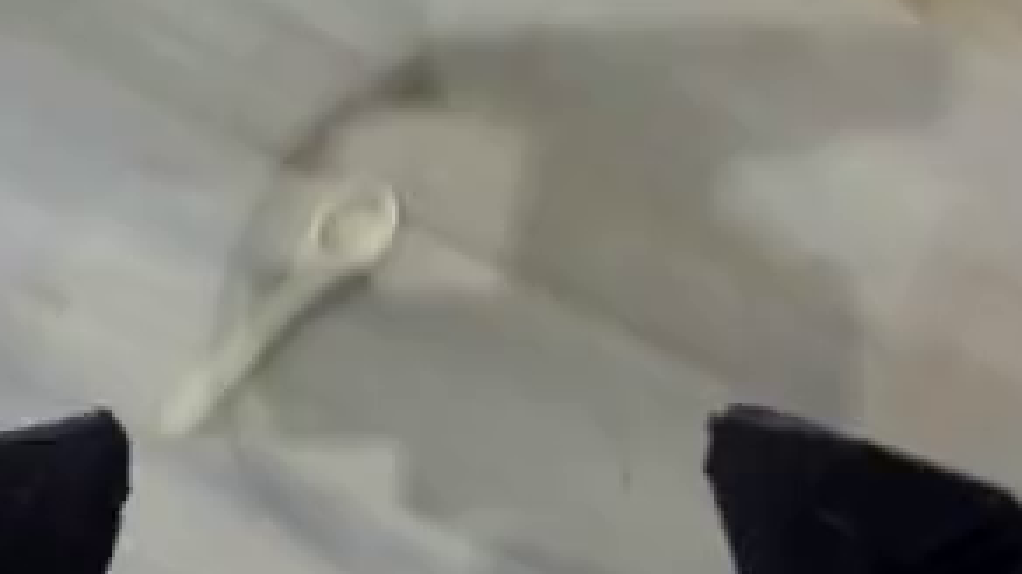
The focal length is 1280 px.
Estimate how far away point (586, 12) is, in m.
0.41
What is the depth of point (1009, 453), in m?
0.44
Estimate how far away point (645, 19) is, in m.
0.41
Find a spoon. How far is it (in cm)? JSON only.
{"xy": [341, 250], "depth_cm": 42.2}
